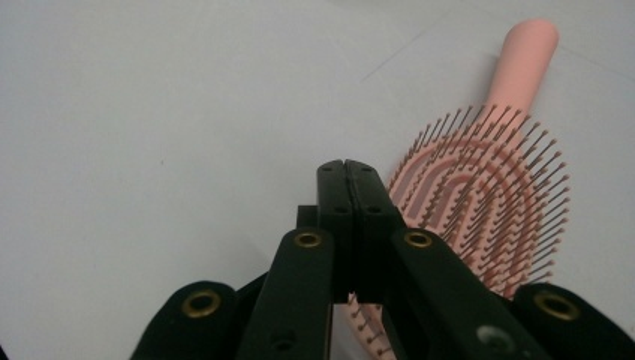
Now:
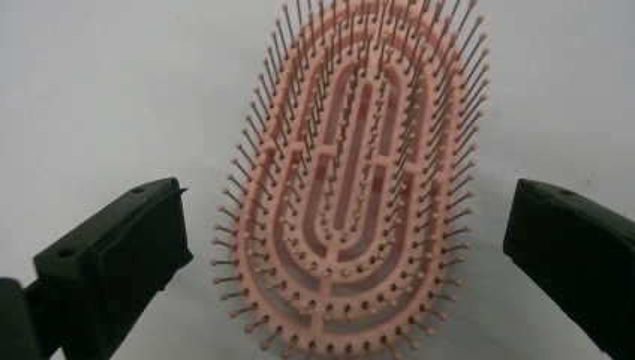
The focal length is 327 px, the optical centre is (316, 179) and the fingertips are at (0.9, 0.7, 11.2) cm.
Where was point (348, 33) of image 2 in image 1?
[460, 155]
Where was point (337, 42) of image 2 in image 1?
[450, 160]
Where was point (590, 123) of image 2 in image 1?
out of view
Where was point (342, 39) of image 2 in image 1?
[454, 158]
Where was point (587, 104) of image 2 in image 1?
out of view
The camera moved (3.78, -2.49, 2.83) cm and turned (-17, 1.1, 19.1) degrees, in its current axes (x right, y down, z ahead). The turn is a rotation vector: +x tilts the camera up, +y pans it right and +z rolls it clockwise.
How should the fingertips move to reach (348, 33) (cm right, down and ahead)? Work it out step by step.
Same point in image 1: (460, 155)
Lens distortion: small
Corrected for the turn = (460, 155) rotated by (17, -1.1, -19.1) degrees = (431, 4)
Disparity in x = 431 - 348 = 83 px
Pixels from centre = 431 - 316 = 115 px
Depth = (focal length · move right - pixels from centre · move ahead) / disparity = (327 · 3.78 - 115 · 2.83) / 83 = (1236.06 - 325.45) / 83 = 910.61 / 83 = 11.0 cm
Right of the camera = (x - centre x) · depth / focal length = (348 - 316) · 11.0 / 327 = 1.1 cm
Down from the camera = (y - centre y) · depth / focal length = (33 - 179) · 11.0 / 327 = -4.9 cm
Offset = (right, down, depth) - fingertips = (1.1, -4.9, 11.0) - (0.9, 0.7, 11.2) = (0.2, -5.6, -0.2) cm
Between the fingers? no
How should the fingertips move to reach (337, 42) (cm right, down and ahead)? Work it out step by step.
Same point in image 1: (450, 160)
Lens distortion: small
Corrected for the turn = (450, 160) rotated by (17, -1.1, -19.1) degrees = (422, 13)
Disparity in x = 422 - 337 = 85 px
Pixels from centre = 422 - 316 = 106 px
Depth = (focal length · move right - pixels from centre · move ahead) / disparity = (327 · 3.78 - 106 · 2.83) / 85 = (1236.06 - 299.98) / 85 = 936.08 / 85 = 11.0 cm
Right of the camera = (x - centre x) · depth / focal length = (337 - 316) · 11.0 / 327 = 0.7 cm
Down from the camera = (y - centre y) · depth / focal length = (42 - 179) · 11.0 / 327 = -4.6 cm
Offset = (right, down, depth) - fingertips = (0.7, -4.6, 11.0) - (0.9, 0.7, 11.2) = (-0.2, -5.3, -0.2) cm
Between the fingers? no
